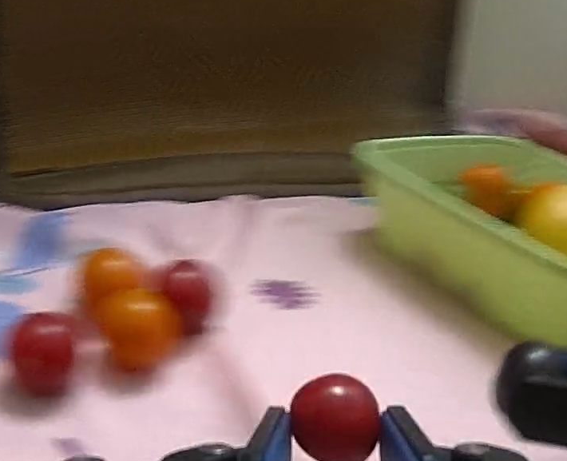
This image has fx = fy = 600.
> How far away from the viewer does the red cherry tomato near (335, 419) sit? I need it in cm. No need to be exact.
14 centimetres
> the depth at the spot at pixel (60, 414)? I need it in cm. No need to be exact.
19 centimetres
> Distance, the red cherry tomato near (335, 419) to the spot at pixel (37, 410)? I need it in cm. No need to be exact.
11 centimetres
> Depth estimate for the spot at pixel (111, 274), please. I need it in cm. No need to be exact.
23 centimetres
